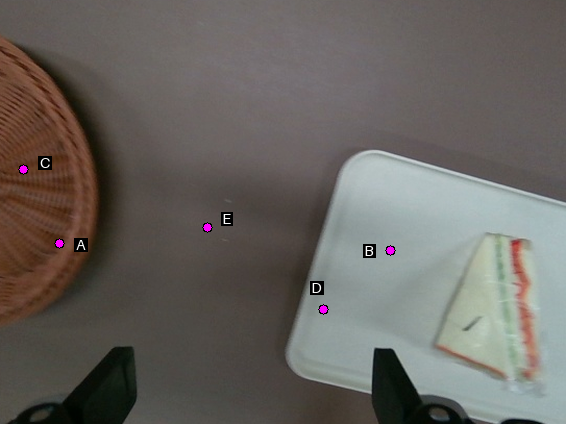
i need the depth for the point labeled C 40.5 centimeters
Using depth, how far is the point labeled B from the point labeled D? 9.8 centimeters
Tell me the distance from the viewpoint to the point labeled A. 42.2 centimeters
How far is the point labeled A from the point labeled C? 8.1 centimeters
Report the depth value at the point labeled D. 44.2 centimeters
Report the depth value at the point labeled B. 42.5 centimeters
